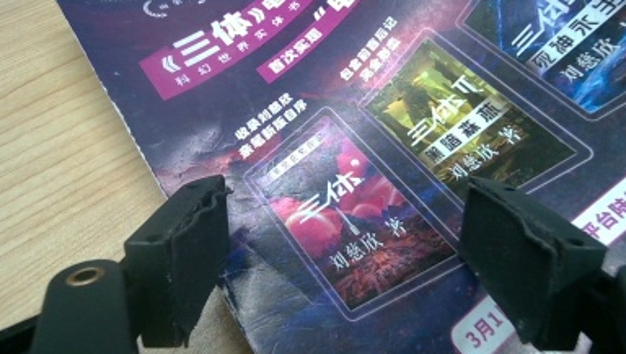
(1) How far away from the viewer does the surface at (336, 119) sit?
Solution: 11.2 cm
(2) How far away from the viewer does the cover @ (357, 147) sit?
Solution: 10.6 cm
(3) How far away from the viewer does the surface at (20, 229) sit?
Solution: 11.4 cm
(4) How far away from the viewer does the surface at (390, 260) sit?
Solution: 9.2 cm
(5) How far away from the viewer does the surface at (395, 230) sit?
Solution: 9.5 cm
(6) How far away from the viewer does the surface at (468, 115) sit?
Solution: 10.6 cm
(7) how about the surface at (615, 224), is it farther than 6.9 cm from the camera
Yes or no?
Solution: yes
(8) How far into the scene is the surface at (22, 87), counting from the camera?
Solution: 15.0 cm
